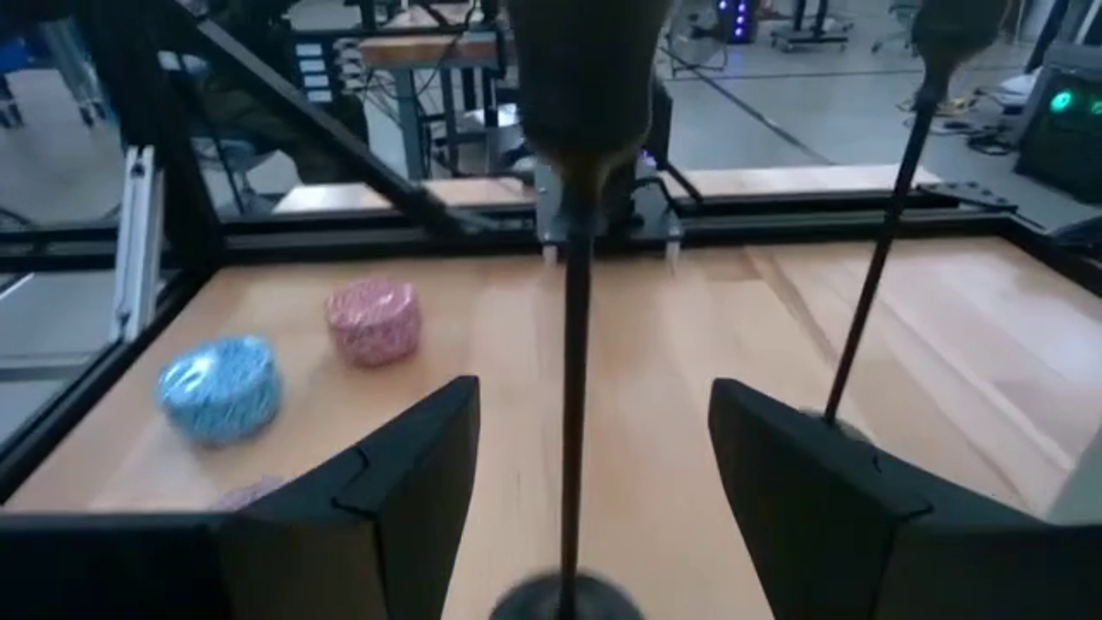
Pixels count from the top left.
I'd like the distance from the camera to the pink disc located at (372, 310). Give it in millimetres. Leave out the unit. 362
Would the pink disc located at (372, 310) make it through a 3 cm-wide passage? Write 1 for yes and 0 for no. 0
